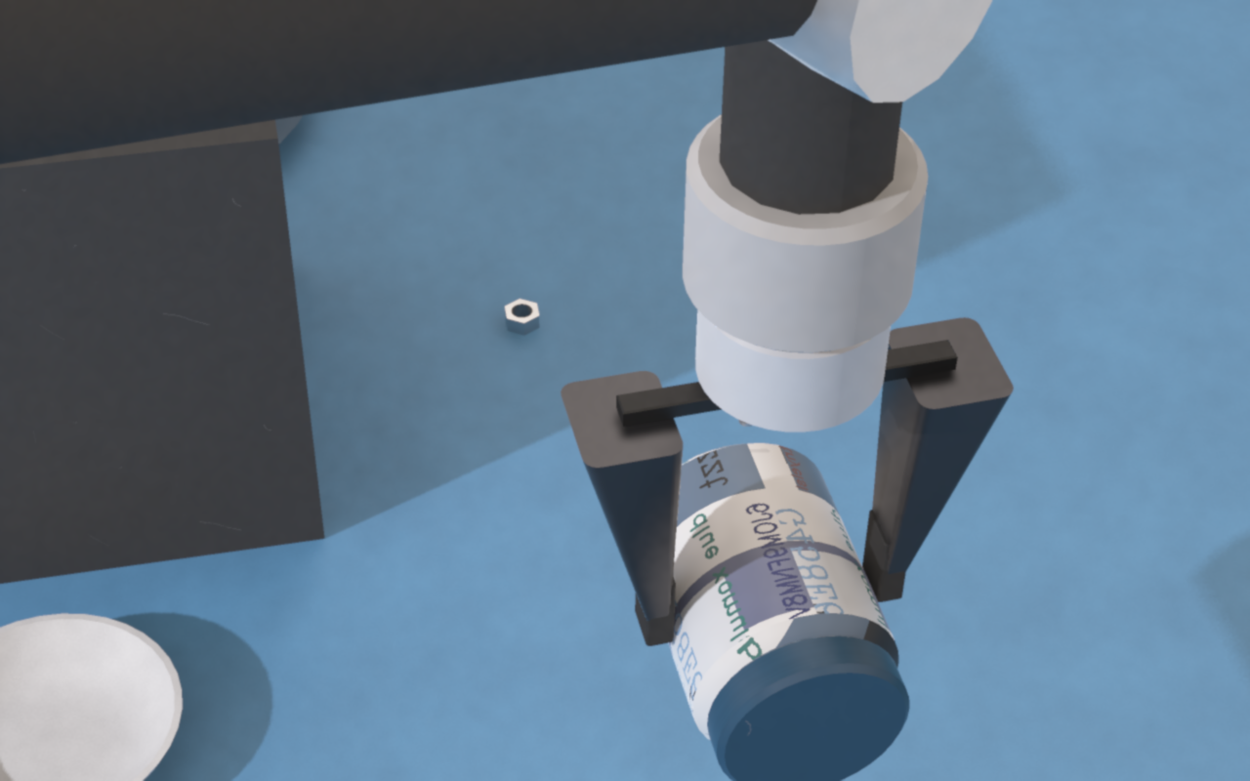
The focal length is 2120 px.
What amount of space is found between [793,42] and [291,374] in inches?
16.49

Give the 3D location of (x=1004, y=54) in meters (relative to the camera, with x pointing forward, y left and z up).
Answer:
(1.237, -0.222, 0.196)

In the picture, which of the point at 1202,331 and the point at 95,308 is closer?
the point at 95,308

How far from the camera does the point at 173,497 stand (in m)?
0.91

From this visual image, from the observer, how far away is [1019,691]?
0.89 m

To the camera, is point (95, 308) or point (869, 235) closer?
point (869, 235)

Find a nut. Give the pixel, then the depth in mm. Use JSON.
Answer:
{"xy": [524, 311], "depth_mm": 1057}

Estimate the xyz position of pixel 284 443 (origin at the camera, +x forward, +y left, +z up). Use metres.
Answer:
(0.902, 0.145, -0.023)

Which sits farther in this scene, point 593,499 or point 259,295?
point 593,499

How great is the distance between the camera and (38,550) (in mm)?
914

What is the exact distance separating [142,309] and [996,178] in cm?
50.8

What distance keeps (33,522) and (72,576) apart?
0.04 metres

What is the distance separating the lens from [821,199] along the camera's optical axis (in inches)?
21.59

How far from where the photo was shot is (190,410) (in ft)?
2.88

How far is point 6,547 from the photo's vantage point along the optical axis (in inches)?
35.80

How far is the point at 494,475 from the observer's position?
0.98 metres

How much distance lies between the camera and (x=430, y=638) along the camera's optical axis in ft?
2.97

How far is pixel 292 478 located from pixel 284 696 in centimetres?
9.6
